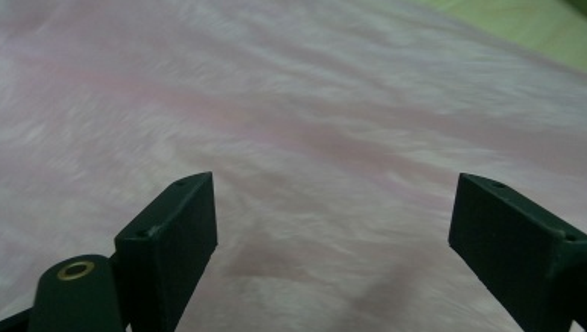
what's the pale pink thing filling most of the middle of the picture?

a wrinkled sheet of thin material

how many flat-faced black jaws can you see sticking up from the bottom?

there are two black jaws.

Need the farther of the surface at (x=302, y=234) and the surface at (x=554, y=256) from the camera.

the surface at (x=302, y=234)

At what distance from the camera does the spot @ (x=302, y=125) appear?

0.150 m

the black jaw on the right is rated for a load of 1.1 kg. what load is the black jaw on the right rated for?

1.1 kg

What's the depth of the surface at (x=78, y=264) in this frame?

0.064 m

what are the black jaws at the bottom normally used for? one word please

gripping

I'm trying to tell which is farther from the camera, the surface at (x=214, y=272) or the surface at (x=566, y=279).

the surface at (x=214, y=272)

